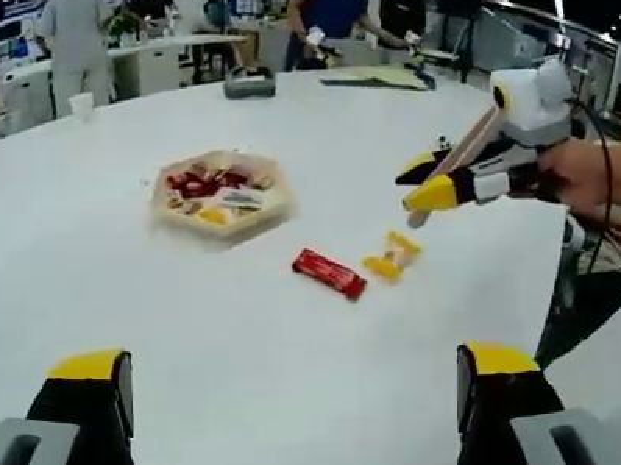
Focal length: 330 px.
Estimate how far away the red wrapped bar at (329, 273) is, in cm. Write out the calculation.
Actual size ≈ 8.4 cm
Opposite edges: (298, 257), (363, 291)
Size in pixels = √((363 − 298)² + (291 − 257)²) = 73 px
Distance from the camera = focal length × actual size / size in pixels = 330 × 8.4 / 73 = 38.0 cm
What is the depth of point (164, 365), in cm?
25.7
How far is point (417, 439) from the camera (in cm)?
20.4
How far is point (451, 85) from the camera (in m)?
1.590
